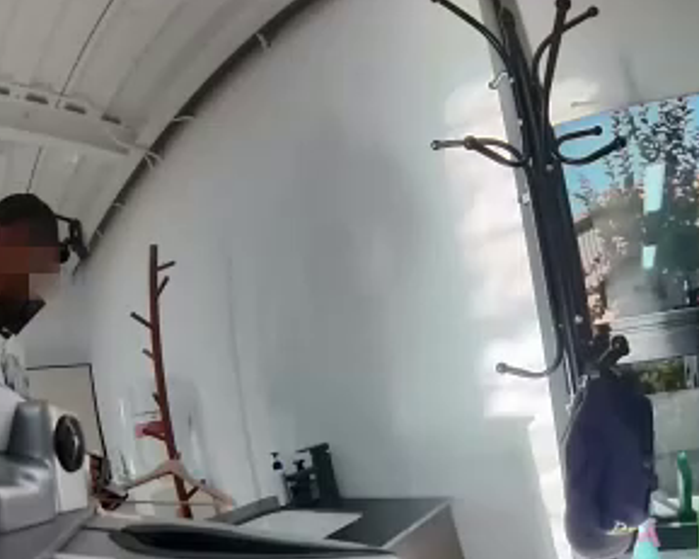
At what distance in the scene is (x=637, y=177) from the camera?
877mm

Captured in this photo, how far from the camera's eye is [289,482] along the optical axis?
105.7cm

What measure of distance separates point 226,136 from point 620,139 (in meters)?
1.695

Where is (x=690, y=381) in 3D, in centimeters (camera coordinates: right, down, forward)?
(94.1, 22.7, 70.4)

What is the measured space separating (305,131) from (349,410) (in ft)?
3.143

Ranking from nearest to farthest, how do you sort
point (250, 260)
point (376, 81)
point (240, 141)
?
point (376, 81)
point (250, 260)
point (240, 141)

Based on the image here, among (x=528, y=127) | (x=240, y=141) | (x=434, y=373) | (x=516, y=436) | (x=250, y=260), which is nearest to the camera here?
(x=528, y=127)

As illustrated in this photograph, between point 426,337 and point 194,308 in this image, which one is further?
point 194,308

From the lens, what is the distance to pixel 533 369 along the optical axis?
2.275 feet

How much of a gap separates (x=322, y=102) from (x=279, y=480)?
4.085 ft

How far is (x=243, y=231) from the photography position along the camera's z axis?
1.534m

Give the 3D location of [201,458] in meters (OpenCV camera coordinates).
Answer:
(-0.708, 0.731, 1.593)

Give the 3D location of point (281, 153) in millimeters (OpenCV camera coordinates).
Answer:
(-255, -454, 1461)

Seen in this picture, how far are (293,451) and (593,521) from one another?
94.7 cm

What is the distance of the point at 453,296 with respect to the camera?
2.834 ft

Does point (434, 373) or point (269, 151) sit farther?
point (269, 151)

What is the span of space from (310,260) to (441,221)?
18.02 inches

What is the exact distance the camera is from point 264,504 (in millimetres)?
1118

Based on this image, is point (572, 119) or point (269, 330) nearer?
point (572, 119)

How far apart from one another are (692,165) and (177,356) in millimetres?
2138

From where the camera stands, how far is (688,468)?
0.663 metres

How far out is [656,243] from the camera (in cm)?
80.1

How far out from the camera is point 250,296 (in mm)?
1427
